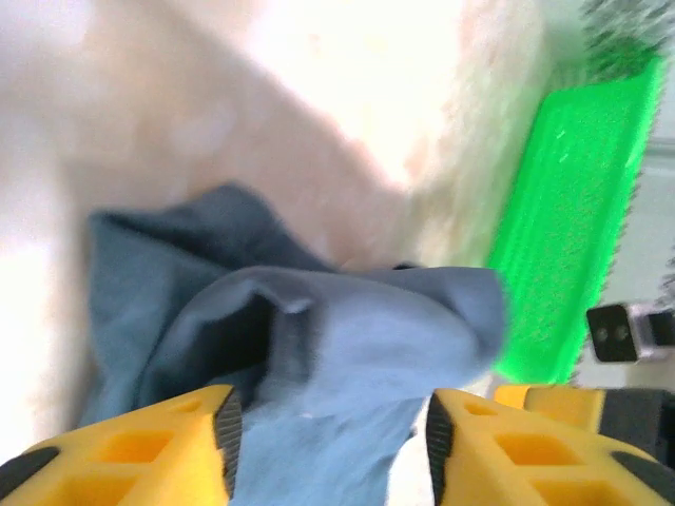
Prompt: How does the arm need to move the fingertips, in the gripper frame, to reach the cloth located at 207,295? (Unit: millimeters) A rough figure will do.
Response: 38 millimetres left, 7 millimetres up, 37 millimetres forward

